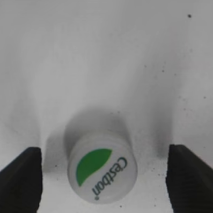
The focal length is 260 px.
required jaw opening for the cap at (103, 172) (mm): 30
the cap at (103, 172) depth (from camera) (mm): 112
